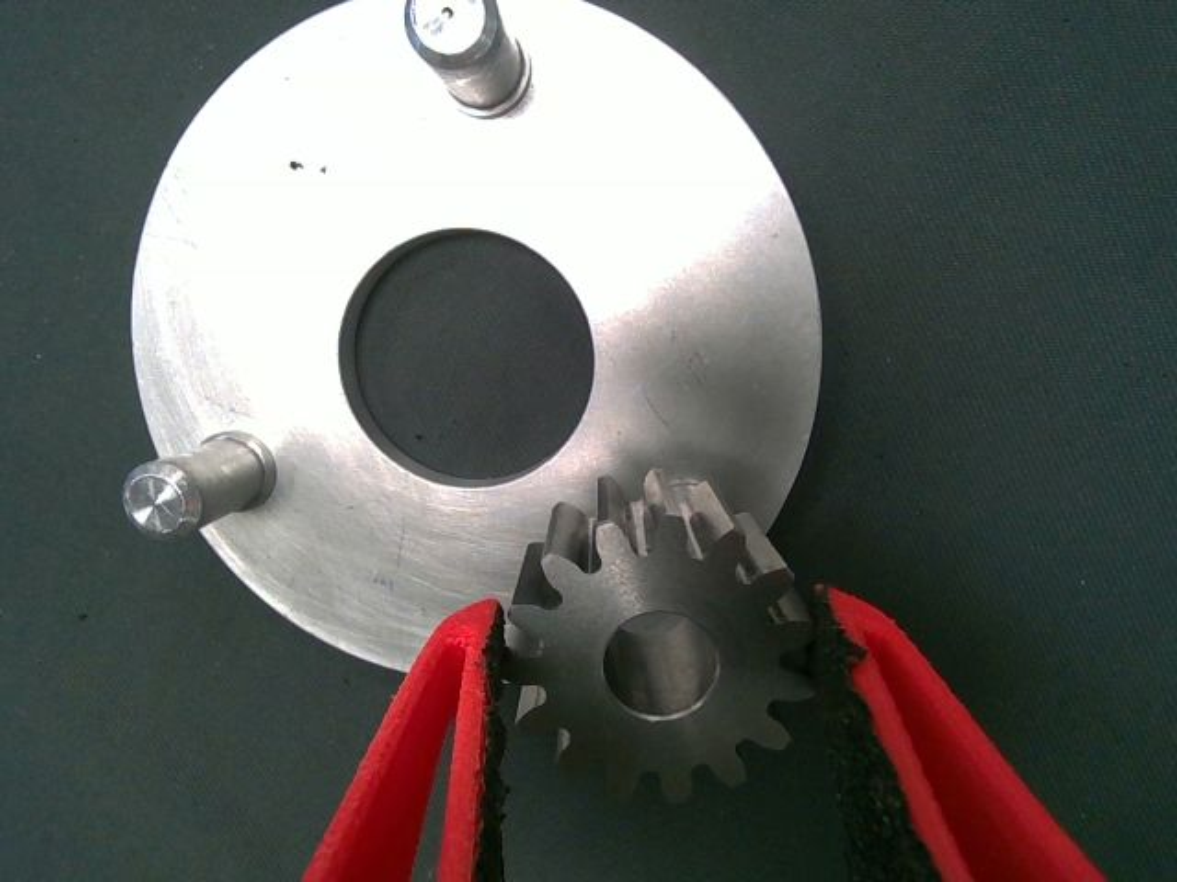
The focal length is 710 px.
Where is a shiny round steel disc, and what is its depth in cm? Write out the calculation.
Pixel: (333, 155)
Endpoints: (150, 424), (777, 174)
Size in pixels = sqrt((777 - 150)^2 + (424 - 174)^2) = 675 px
True size ≈ 13.0 cm
Depth = focal length * true size / size in pixels = 710 * 13.0 / 675 = 13.7 cm
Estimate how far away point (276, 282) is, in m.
0.135
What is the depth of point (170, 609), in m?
0.156
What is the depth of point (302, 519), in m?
0.143
